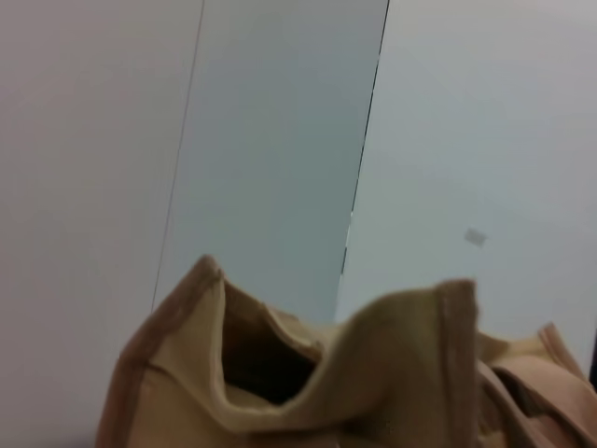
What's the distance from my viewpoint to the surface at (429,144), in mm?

Roughly 940 millimeters from the viewpoint.

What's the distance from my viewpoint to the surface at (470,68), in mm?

Roughly 922 millimeters from the viewpoint.

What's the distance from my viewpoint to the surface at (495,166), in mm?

Roughly 935 millimeters from the viewpoint.

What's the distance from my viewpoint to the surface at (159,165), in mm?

Roughly 588 millimeters from the viewpoint.

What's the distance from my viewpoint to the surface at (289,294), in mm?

Roughly 860 millimeters from the viewpoint.

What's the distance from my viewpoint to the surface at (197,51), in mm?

Roughly 597 millimeters from the viewpoint.

